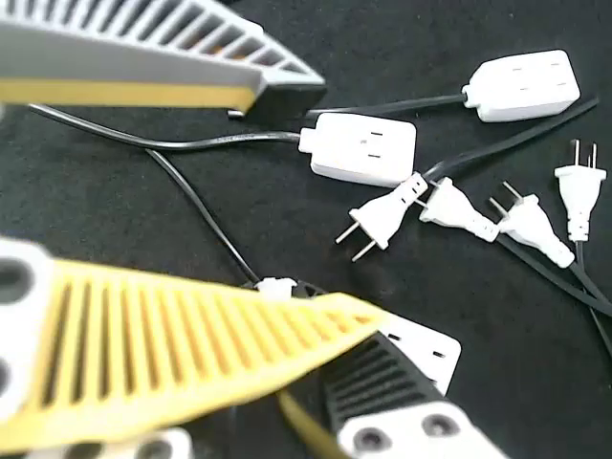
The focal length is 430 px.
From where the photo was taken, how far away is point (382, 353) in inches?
3.70

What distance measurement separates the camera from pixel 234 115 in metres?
0.231

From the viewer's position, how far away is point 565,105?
0.230m

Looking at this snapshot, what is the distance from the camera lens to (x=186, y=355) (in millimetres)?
62

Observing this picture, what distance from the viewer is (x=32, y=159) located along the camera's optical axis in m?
0.219

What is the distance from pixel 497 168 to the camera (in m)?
0.236

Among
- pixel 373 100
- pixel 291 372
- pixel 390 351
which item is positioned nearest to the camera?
pixel 291 372

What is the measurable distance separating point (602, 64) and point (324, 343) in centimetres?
27.2

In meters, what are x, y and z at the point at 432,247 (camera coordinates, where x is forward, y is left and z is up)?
(0.227, -0.069, -0.013)

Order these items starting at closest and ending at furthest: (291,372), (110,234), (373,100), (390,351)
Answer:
(291,372) < (390,351) < (110,234) < (373,100)

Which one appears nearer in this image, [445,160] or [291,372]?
[291,372]

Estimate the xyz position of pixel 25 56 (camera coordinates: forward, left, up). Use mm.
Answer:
(68, 43, 26)

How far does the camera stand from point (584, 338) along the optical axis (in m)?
0.225

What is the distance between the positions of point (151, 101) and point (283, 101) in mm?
28

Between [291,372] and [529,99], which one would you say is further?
[529,99]

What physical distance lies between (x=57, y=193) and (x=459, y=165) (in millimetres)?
208

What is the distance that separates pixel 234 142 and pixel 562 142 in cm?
18.0

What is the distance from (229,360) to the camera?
0.065 m

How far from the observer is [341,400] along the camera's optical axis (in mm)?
82

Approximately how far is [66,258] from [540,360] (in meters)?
0.241

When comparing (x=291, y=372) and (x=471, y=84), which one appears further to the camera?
(x=471, y=84)

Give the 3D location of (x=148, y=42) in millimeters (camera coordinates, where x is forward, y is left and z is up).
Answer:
(78, 27, 32)
